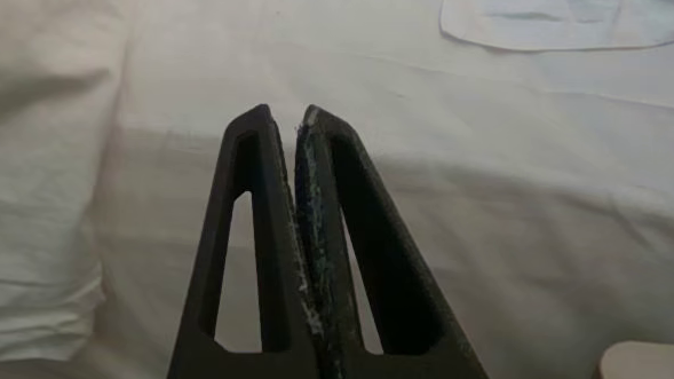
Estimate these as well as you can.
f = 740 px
how far is the taut mattress sheet at 533,123 from the point at 64,30 in real life
Reply in plain English.
Answer:
Best guess: 0.239 m.
Please report the distance between the lens and the taut mattress sheet at 533,123. Reply in plain English.
Answer:
The camera is 0.376 m from the taut mattress sheet at 533,123.
Please tell me the depth of the point at 635,32 as seen from the camera. Reply in plain English.
Answer:
Around 0.406 m.
I want to know how far the point at 6,188 is from the camera. Reply in plain English.
Answer:
Depth: 0.363 m.
